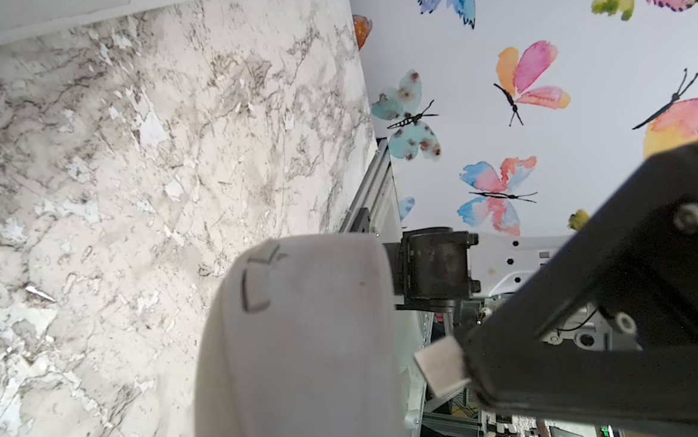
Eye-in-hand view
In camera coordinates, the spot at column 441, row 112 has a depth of 0.734 m.
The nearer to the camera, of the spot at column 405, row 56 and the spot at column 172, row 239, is the spot at column 172, row 239.
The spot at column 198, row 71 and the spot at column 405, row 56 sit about 0.497 m from each other.
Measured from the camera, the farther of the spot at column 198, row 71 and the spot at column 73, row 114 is the spot at column 198, row 71.
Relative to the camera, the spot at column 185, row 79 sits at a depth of 0.259 m.
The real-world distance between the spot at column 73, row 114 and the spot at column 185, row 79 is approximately 0.093 m.
